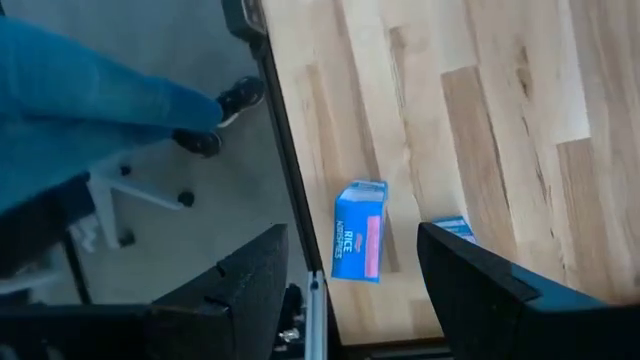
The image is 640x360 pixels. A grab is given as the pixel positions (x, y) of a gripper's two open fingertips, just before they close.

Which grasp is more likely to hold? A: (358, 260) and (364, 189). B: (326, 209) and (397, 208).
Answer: B

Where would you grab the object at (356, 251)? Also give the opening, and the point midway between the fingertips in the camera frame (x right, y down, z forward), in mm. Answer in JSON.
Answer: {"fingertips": [[327, 228], [393, 234]], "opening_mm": 62, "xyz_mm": [32, 48, 300]}

